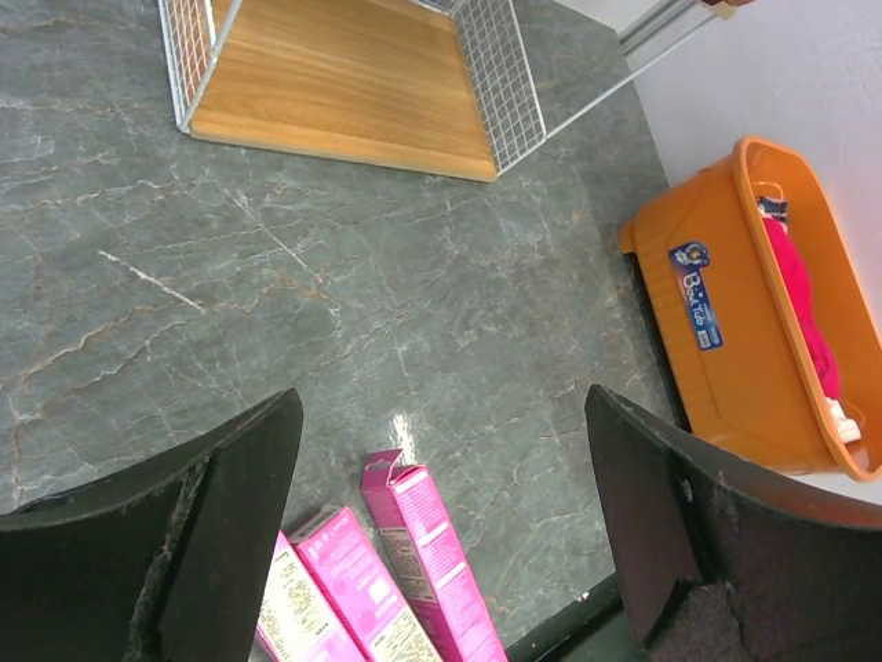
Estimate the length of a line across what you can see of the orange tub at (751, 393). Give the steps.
Real size ≈ 33.2 cm
Edges: (703, 171), (820, 472)
Apparent size = √((820 - 703)² + (472 - 171)²) = 323 px
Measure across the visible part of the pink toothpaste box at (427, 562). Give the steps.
Real size ≈ 4.6 cm
Edges: (399, 574), (461, 548)
Apparent size = √((461 - 399)² + (574 - 548)²) = 67 px
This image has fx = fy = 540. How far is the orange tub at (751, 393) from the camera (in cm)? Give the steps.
Distance from the camera = focal length · real size / apparent size = 540 · 33.2 / 323 = 55.5 cm
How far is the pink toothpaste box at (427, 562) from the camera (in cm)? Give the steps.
Distance from the camera = focal length · real size / apparent size = 540 · 4.6 / 67 = 37.1 cm
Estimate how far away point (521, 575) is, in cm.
44.4
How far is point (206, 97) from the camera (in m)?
0.37
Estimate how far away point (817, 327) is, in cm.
71.7
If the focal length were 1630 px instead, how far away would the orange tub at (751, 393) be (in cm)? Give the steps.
Distance from the camera = focal length · real size / apparent size = 1630 · 33.2 / 323 = 167.5 cm
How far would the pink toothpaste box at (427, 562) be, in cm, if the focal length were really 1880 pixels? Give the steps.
Distance from the camera = focal length · real size / apparent size = 1880 · 4.6 / 67 = 129.1 cm
